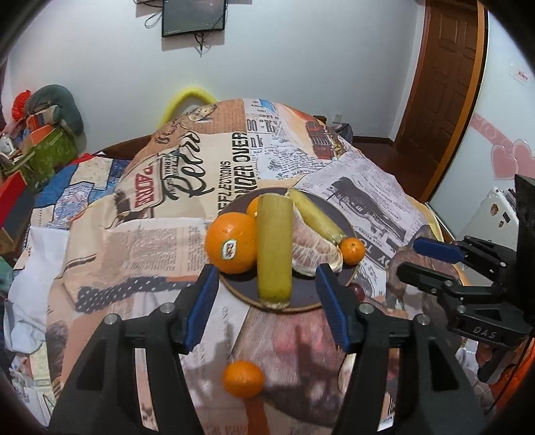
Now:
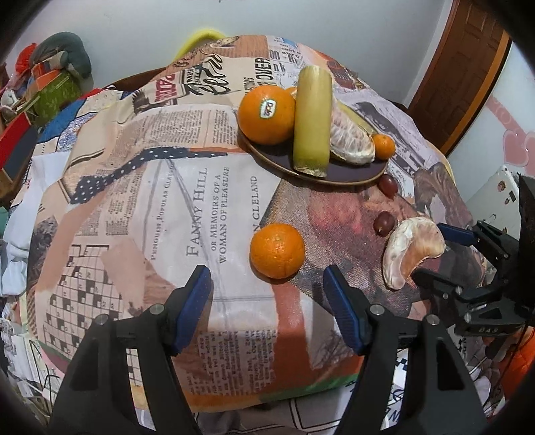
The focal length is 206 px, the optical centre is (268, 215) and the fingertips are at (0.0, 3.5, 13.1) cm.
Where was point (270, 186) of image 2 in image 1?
[240, 315]
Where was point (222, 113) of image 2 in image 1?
[195, 231]
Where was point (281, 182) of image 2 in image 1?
[250, 310]
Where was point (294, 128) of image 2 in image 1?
[257, 260]
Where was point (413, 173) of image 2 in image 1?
[388, 262]
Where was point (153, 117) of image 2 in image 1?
[133, 234]
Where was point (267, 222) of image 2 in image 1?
[237, 352]
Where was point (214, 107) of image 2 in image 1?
[188, 222]
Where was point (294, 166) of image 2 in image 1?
[259, 298]
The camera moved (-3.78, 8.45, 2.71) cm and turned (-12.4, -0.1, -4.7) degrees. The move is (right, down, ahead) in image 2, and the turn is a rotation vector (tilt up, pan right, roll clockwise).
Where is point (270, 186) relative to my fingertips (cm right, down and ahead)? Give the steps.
Same point in image 1: (240, 315)
Lens distortion: too large to triangulate
Estimated depth ≈ 18.4 cm
Right of the camera = (x - centre x) × depth / focal length = (270 - 268) × 18.4 / 206 = 0.2 cm
Down from the camera = (y - centre y) × depth / focal length = (186 - 215) × 18.4 / 206 = -2.6 cm
From the fingertips = (right, down, depth) - fingertips = (0.2, -2.6, 18.4) - (0.0, 3.5, 13.1) = (0.2, -6.1, 5.3) cm
Between the fingers? no
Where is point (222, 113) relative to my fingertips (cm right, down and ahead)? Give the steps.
Same point in image 1: (195, 231)
Lens distortion: too large to triangulate
Estimated depth ≈ 23.4 cm
Right of the camera ≈ -5.8 cm
Down from the camera ≈ -13.0 cm
From the fingertips = (right, down, depth) - fingertips = (-5.8, -13.0, 23.4) - (0.0, 3.5, 13.1) = (-5.8, -16.5, 10.3) cm
Between the fingers? no
